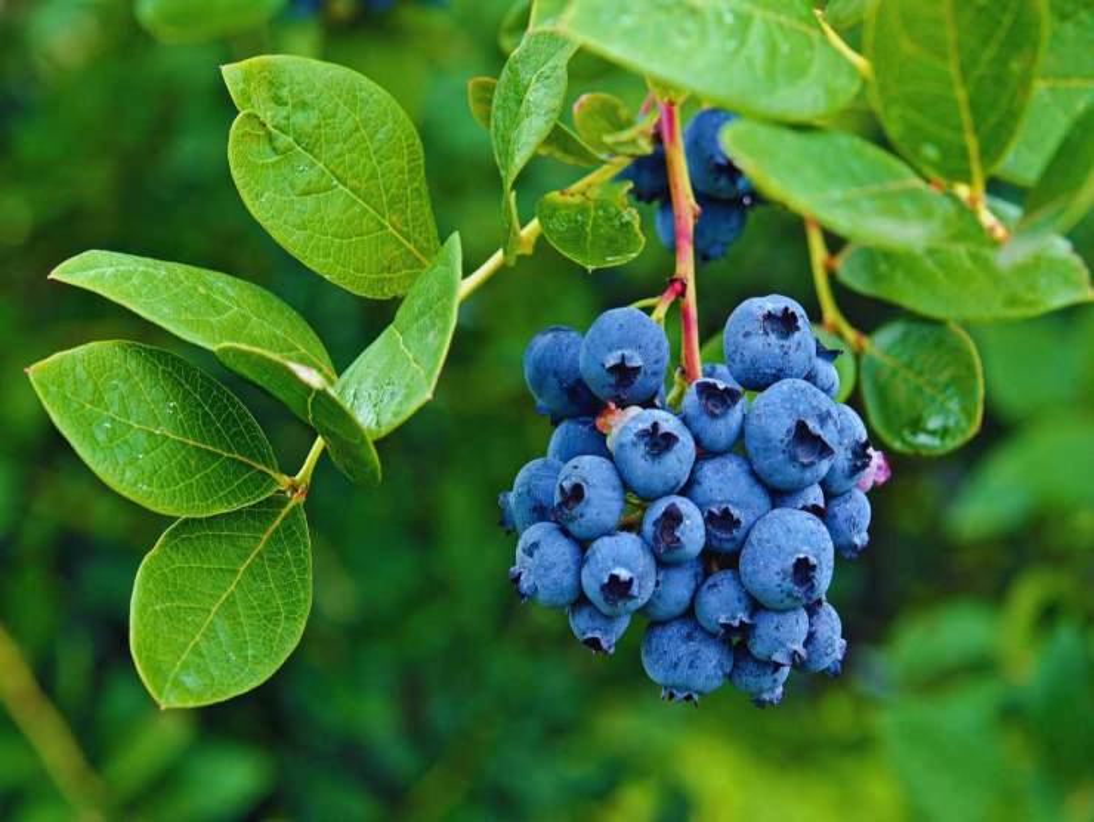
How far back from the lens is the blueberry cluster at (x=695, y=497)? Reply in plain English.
Around 27.7 cm.
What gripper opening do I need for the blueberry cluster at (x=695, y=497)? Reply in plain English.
I'd say 5.4 cm.
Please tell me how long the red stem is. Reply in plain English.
I'd say 4.2 cm.
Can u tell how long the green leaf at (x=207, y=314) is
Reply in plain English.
Probably 4.2 cm.
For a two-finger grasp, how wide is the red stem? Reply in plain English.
0.3 cm
